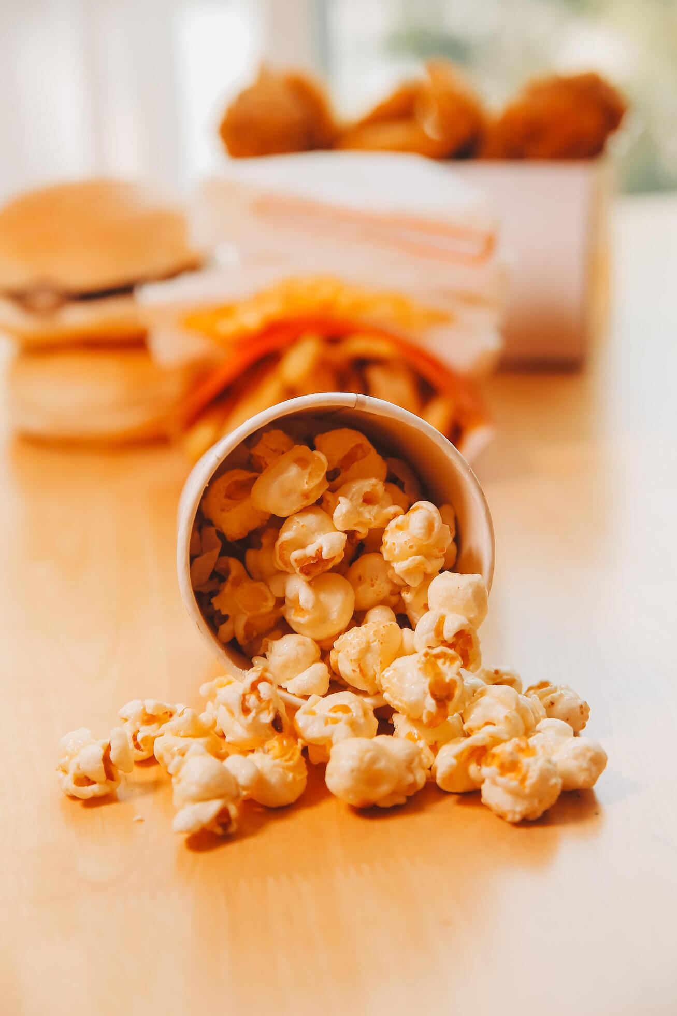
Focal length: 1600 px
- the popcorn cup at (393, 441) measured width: 3.2 in.
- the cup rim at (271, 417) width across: 3.1 in.
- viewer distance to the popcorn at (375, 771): 16.1 in.
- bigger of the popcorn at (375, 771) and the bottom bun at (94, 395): The bottom bun.
